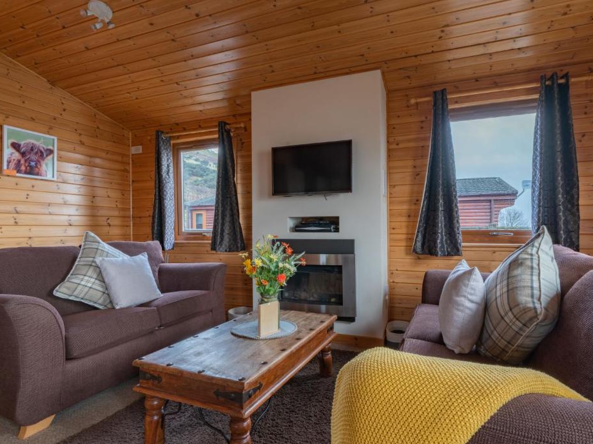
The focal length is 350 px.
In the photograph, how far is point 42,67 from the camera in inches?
142

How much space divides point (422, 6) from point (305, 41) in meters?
0.93

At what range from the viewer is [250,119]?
13.3ft

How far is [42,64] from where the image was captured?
3565 millimetres

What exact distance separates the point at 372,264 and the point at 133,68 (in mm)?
2997

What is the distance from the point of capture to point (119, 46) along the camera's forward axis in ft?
10.5

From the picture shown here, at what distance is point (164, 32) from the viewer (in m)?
2.96

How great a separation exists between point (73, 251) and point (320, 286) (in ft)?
6.63

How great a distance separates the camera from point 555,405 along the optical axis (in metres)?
0.55

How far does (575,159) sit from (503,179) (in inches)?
21.4

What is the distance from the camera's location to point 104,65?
11.5ft

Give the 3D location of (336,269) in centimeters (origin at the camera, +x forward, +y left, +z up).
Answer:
(319, -37, -45)

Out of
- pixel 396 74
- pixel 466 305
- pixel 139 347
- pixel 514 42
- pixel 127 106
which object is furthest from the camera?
pixel 127 106

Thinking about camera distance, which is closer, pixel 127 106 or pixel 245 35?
pixel 245 35

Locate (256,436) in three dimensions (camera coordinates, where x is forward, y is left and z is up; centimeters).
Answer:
(165, 19, -103)

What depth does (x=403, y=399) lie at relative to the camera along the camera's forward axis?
579 mm

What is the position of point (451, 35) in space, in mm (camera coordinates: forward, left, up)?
(2675, -1207, 1454)

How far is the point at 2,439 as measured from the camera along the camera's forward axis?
169 centimetres

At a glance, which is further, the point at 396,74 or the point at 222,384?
the point at 396,74

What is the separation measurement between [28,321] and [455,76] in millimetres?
3549

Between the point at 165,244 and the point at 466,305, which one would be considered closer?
the point at 466,305

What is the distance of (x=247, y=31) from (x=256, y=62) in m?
0.38

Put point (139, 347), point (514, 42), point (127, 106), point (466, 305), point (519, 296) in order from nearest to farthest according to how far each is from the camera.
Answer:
point (519, 296), point (466, 305), point (139, 347), point (514, 42), point (127, 106)
